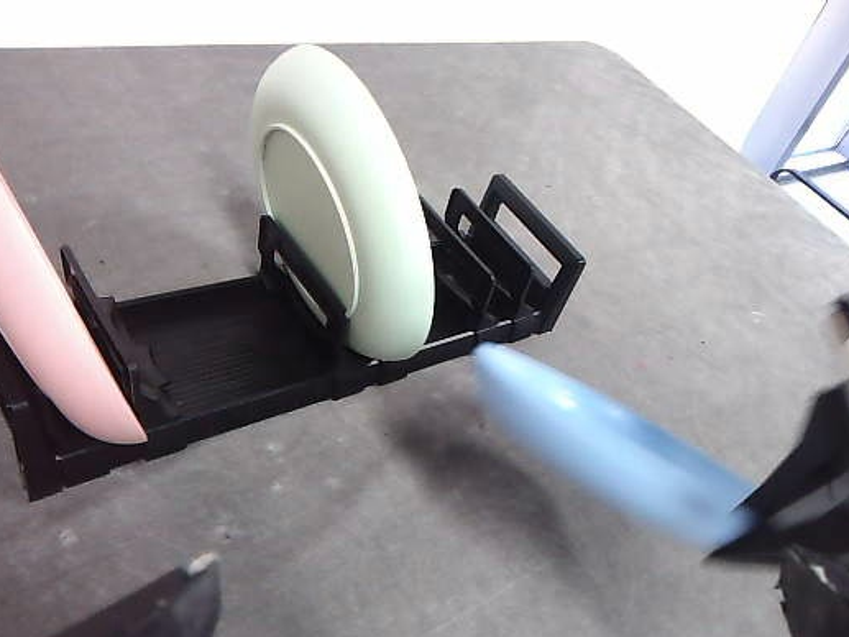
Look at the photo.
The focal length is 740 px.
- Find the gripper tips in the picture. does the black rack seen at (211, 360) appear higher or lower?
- Higher.
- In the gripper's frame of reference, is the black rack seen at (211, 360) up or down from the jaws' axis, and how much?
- 3.3 inches down.
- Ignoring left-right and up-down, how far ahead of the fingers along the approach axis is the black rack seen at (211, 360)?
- ~14.7 inches.
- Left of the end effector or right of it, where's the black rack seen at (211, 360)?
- Left.
